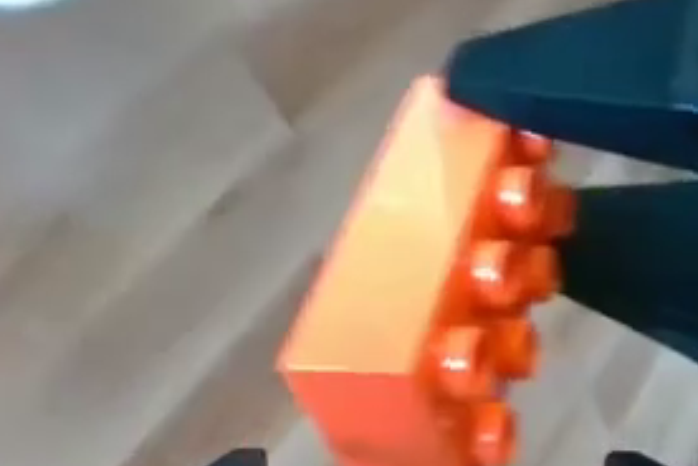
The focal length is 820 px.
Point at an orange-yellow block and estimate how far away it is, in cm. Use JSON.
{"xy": [410, 343], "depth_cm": 11.1}
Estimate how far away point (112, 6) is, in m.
0.261
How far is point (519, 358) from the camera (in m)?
0.125
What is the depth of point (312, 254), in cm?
32.1
